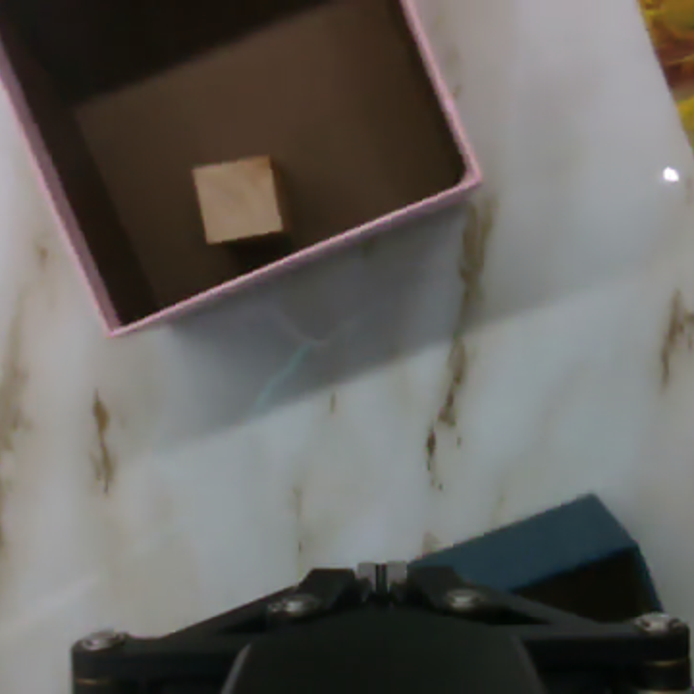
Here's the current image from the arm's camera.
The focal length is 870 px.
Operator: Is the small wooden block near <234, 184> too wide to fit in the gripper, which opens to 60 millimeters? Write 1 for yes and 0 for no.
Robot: 0
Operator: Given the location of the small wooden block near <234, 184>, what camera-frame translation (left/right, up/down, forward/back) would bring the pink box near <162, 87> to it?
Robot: Right 35 millimeters, down 45 millimeters, back 27 millimeters
